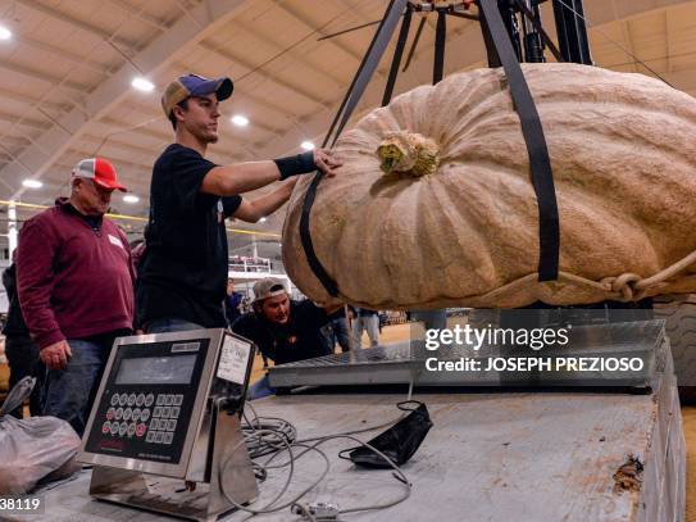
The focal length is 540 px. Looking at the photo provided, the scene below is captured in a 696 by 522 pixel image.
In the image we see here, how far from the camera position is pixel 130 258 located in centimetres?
279

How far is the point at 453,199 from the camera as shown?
1407mm

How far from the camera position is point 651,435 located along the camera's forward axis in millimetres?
1141

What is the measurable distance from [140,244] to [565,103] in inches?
119

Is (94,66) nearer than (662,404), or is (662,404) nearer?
(662,404)

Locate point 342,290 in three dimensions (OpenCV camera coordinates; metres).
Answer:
(-0.02, 0.09, 1.62)

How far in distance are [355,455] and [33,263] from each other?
1.81 metres

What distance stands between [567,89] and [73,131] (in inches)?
528

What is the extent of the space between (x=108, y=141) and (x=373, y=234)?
48.0 feet

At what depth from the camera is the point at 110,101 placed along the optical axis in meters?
11.6

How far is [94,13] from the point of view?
9588 mm

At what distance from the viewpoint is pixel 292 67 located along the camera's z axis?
40.5 ft

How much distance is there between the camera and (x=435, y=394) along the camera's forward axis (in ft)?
6.09

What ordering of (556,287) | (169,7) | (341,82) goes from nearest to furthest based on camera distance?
(556,287)
(169,7)
(341,82)

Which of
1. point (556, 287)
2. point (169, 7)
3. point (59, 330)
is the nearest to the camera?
point (556, 287)

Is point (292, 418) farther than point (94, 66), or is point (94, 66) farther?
point (94, 66)

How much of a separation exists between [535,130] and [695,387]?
2.97m

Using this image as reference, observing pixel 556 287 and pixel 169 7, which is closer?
pixel 556 287

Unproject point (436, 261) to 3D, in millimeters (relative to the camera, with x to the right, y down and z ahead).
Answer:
(226, 0, 1400)

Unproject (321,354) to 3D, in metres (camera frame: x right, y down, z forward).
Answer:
(-0.18, 0.61, 3.54)

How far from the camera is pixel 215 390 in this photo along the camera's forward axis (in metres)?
0.99

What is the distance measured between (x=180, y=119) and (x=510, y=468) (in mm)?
1622

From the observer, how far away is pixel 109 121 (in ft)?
43.7
